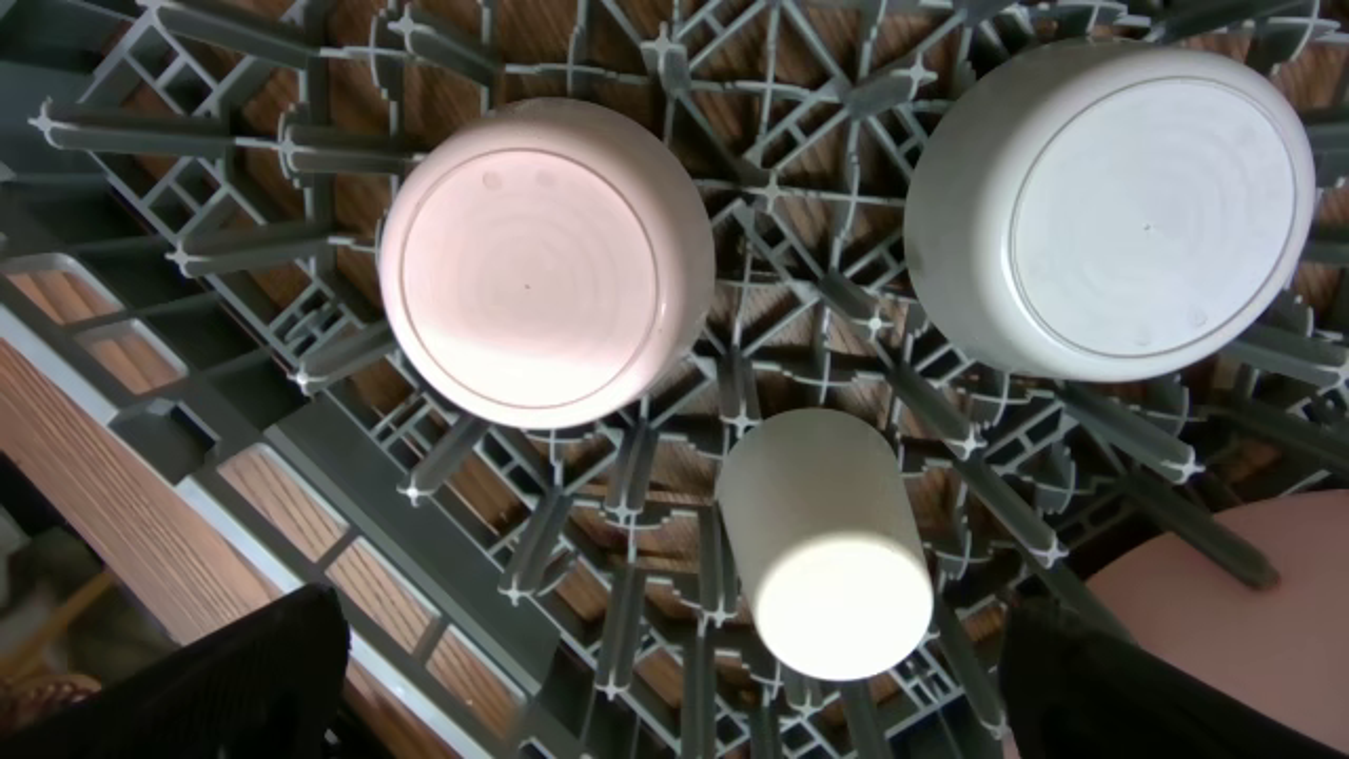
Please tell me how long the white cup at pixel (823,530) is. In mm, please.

about 98 mm

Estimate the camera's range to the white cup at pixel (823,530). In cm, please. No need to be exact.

about 21 cm

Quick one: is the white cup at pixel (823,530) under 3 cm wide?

no

